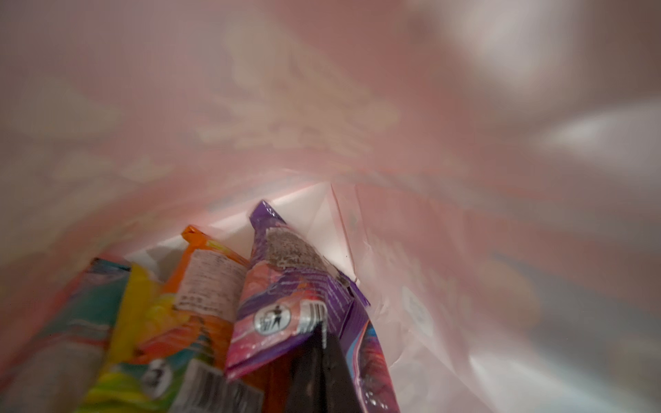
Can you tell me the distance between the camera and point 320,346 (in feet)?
0.275

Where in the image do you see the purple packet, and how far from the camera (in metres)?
(282,272), 0.102 metres

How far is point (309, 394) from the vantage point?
2.51 inches

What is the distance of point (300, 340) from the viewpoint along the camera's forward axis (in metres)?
0.079

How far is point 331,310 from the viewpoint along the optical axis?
9.5 cm

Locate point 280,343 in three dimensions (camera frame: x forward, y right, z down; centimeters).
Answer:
(7.7, -1.5, 3.9)

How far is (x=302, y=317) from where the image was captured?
82mm

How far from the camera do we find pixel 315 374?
0.234 ft

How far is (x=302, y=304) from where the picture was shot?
0.086 metres

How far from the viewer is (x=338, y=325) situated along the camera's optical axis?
9.6cm
